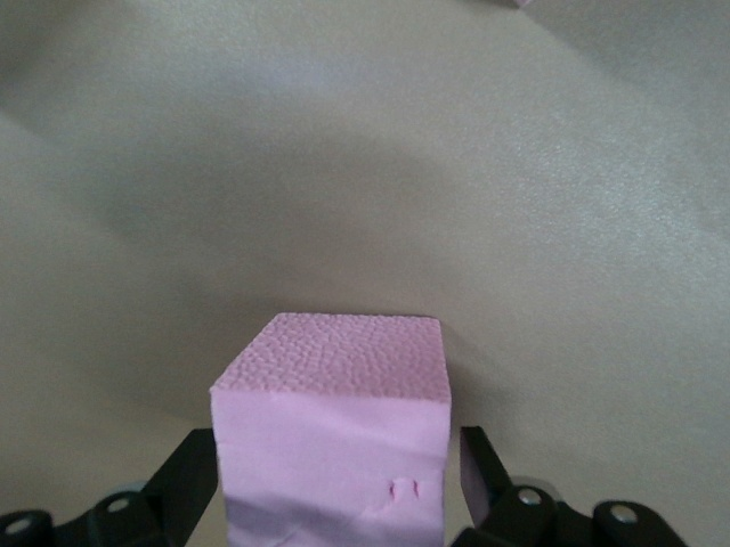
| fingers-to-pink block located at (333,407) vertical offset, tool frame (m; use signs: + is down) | -0.036 |
